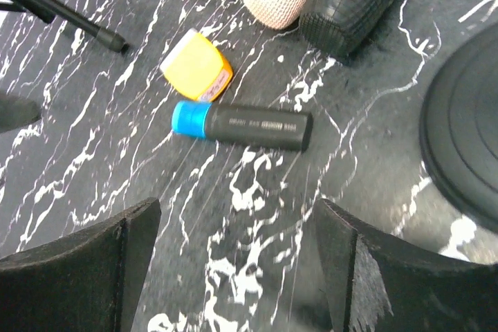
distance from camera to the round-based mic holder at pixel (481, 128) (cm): 13.1
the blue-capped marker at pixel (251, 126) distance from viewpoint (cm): 19.6
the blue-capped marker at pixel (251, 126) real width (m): 0.025
